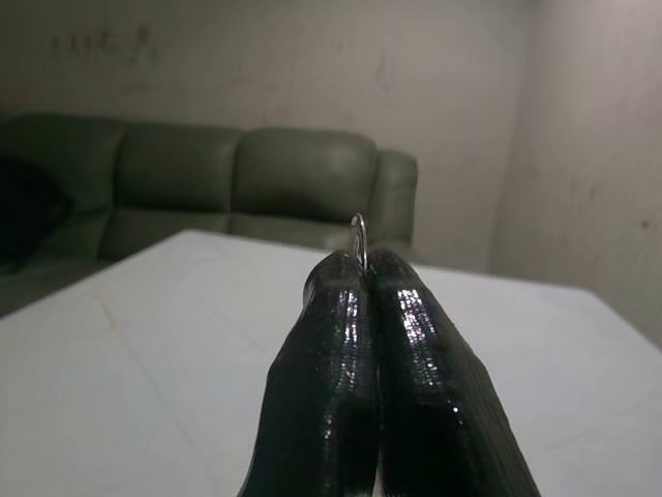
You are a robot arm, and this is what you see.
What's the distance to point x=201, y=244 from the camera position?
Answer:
33.2 inches
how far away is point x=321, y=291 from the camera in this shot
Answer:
3.0 inches
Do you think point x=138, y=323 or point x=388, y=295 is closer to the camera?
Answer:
Point x=388, y=295
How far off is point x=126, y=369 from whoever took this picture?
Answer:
15.6 inches
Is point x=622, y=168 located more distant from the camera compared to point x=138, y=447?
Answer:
Yes
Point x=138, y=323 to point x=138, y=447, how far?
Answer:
7.8 inches
